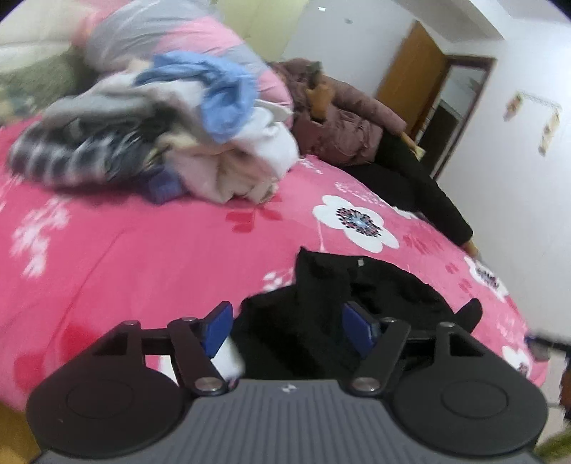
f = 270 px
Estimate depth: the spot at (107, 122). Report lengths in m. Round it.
0.3
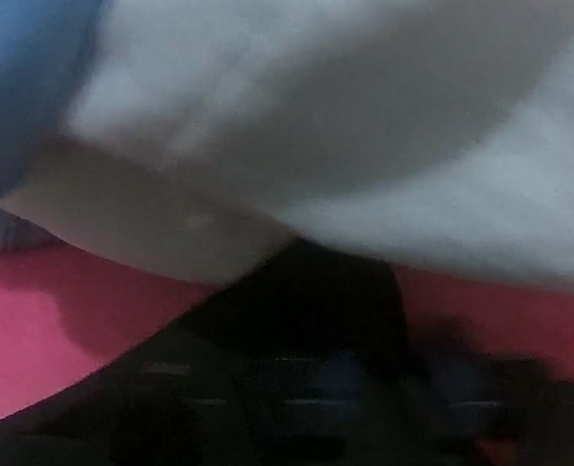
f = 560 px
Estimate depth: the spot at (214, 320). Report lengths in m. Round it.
0.1
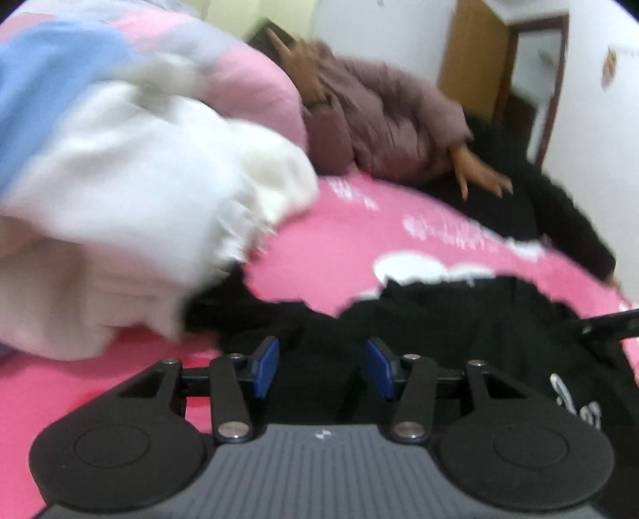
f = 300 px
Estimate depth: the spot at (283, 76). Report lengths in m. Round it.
0.5
